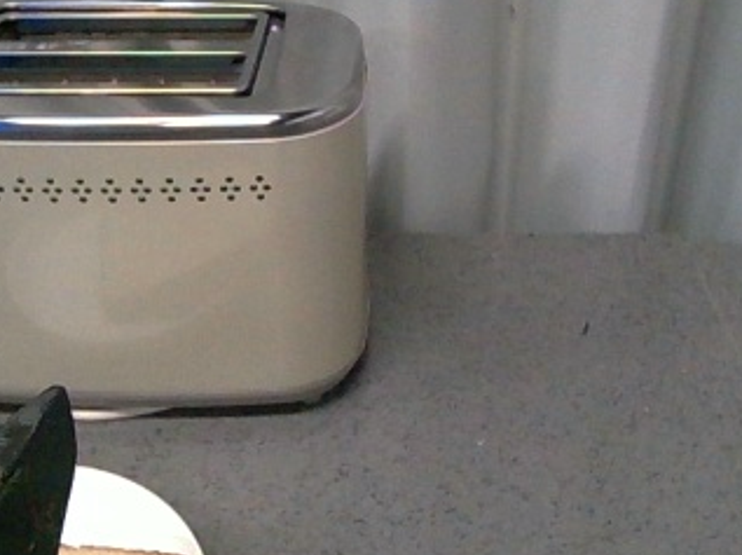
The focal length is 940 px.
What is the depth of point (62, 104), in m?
0.411
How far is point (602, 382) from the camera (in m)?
0.521
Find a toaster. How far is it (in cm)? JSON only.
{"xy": [113, 190], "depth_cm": 41.7}
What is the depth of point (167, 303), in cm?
45.0
